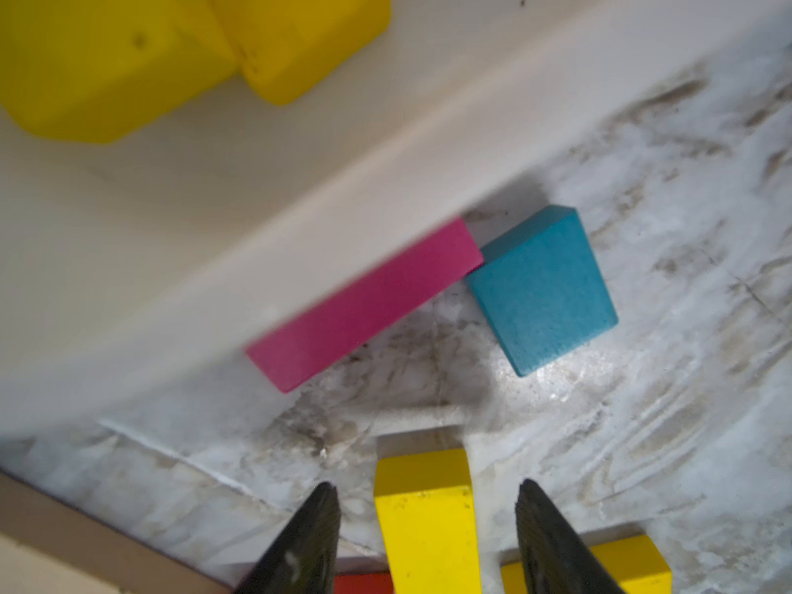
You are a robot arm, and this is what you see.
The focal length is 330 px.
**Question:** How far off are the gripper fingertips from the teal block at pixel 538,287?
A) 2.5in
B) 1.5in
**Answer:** A

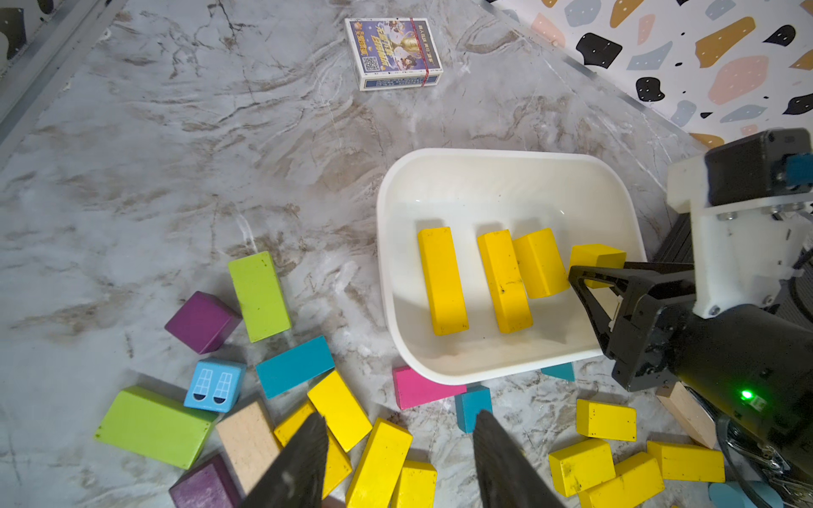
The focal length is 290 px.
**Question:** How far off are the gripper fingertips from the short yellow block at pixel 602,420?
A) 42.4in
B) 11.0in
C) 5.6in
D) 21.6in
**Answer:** B

